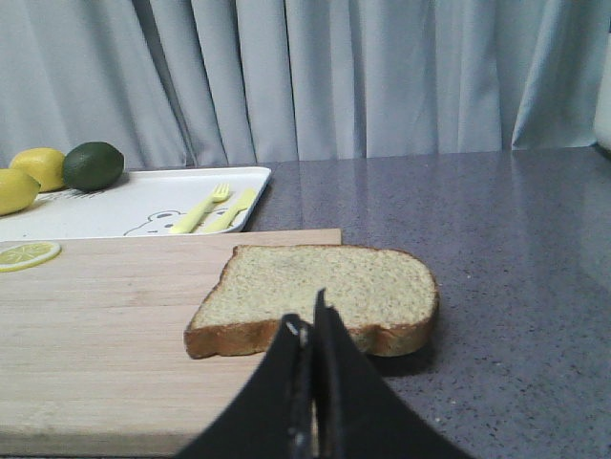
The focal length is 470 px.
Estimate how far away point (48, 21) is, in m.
0.735
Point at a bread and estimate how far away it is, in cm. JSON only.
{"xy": [383, 294], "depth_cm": 28.3}
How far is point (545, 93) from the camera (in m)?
0.715
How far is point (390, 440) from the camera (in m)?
0.064
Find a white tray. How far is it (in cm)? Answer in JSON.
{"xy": [147, 201], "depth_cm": 60.7}
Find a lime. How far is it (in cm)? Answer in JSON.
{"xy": [94, 164], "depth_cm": 64.6}
